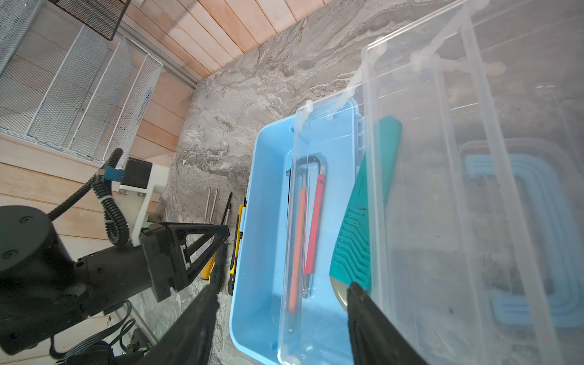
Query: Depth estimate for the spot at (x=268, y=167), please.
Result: 32.2 cm
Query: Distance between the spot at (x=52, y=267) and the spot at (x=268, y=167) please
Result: 24.3 cm
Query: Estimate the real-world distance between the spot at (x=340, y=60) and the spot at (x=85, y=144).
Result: 67.0 cm
